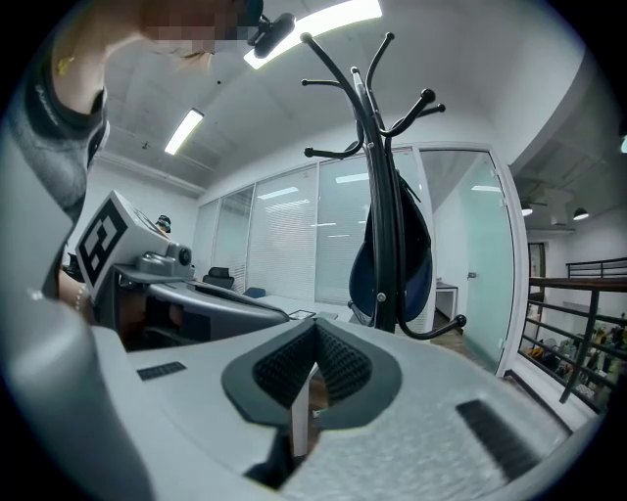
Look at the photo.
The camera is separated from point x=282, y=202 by 6.0 ft.
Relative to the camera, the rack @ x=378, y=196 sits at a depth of 0.7 ft.
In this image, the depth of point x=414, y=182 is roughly 3.9 ft.
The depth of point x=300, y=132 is 6.1 ft.
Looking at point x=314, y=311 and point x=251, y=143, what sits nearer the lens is point x=314, y=311.
